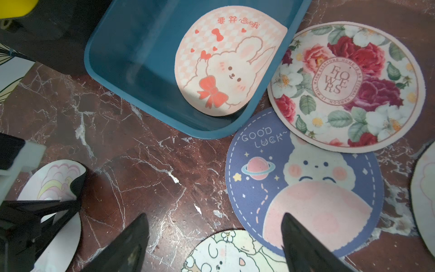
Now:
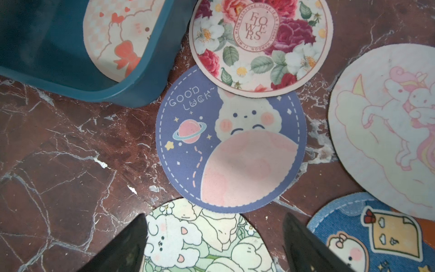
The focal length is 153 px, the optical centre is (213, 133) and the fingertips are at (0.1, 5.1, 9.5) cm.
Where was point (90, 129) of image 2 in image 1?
[168, 146]
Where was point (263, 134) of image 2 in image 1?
[333, 188]
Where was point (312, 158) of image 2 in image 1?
[387, 226]
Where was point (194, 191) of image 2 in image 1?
[256, 226]
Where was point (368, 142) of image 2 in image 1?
out of view
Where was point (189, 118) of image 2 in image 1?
[259, 156]
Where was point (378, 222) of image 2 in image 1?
out of view
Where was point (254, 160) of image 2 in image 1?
[321, 212]
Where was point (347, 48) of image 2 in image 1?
out of view
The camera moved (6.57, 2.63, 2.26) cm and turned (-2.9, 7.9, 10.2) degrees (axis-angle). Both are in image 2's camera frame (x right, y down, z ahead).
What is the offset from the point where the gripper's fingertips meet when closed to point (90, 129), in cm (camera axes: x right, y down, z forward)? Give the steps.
Match in image 1: (168, 146)
Lens distortion: small
Without the rotation = (168, 146) rotated by (2.9, -7.9, -10.2) degrees = (147, 149)
Parallax in x = 147 − 90 = 57 px
Pixels from centre = 147 − 213 = -66 px
Depth = (focal length × move right − pixels from centre × move ahead) / parallax = (153 × 6.57 − (-66) × 2.26) / 57 = (1005.21 − (-149.16)) / 57 = 1154.37 / 57 = 20.3 cm
Right of the camera = (x − centre x) × depth / focal length = (90 − 213) × 20.3 / 153 = -16.3 cm
Down from the camera = (y − centre y) × depth / focal length = (129 − 133) × 20.3 / 153 = -0.5 cm
From the fingertips = (right, down, depth) − fingertips = (-16.3, -0.5, 20.3) − (0.1, 5.1, 9.5) = (-16.4, -5.6, 10.8) cm
If I closed now, would that point be between the fingertips? no
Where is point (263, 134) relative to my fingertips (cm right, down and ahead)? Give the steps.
Match in image 1: (333, 188)
Lens distortion: small
Without the rotation = (333, 188) rotated by (2.9, -7.9, -10.2) degrees = (307, 157)
Parallax in x = 307 − 263 = 44 px
Pixels from centre = 307 − 213 = 94 px
Depth = (focal length × move right − pixels from centre × move ahead) / parallax = (153 × 6.57 − 94 × 2.26) / 44 = (1005.21 − 212.44) / 44 = 792.77 / 44 = 18.0 cm
Right of the camera = (x − centre x) × depth / focal length = (263 − 213) × 18.0 / 153 = 5.9 cm
Down from the camera = (y − centre y) × depth / focal length = (134 − 133) × 18.0 / 153 = 0.1 cm
From the fingertips = (right, down, depth) − fingertips = (5.9, 0.1, 18.0) − (0.1, 5.1, 9.5) = (5.8, -5.0, 8.5) cm
If I closed now, would that point be between the fingertips? no
